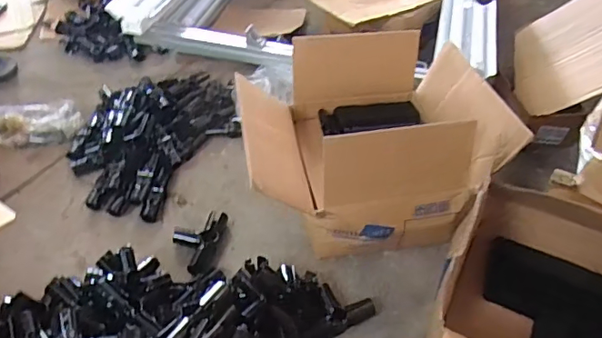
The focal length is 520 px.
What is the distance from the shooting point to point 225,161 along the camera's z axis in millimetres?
1170

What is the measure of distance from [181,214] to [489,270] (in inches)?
23.63

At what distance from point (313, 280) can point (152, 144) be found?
469 millimetres

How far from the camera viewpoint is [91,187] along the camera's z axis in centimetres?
107.7

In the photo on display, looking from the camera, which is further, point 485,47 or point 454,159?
point 485,47

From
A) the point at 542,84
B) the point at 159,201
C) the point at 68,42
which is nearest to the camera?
the point at 159,201

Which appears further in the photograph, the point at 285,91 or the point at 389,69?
the point at 285,91

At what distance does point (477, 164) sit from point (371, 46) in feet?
1.168

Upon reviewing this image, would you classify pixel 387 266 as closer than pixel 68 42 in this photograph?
Yes

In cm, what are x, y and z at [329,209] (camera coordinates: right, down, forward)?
(4.9, 7.0, 89.3)

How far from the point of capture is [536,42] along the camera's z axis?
1.316 m

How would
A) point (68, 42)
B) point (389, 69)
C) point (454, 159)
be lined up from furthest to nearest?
point (68, 42), point (389, 69), point (454, 159)

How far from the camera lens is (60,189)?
106.8 cm

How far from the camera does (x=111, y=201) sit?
1.031 meters

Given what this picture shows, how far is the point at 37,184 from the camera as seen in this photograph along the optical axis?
3.512ft

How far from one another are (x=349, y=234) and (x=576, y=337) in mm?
396

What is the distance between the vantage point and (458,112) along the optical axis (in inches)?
39.64

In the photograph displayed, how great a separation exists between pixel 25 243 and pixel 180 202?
11.42 inches

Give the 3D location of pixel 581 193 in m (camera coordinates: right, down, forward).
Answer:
(0.489, 0.044, 0.904)

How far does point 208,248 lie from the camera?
94.7 centimetres

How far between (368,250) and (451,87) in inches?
14.53

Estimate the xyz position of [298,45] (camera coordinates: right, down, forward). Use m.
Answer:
(-0.005, -0.255, 1.075)

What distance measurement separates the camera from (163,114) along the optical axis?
1160 millimetres
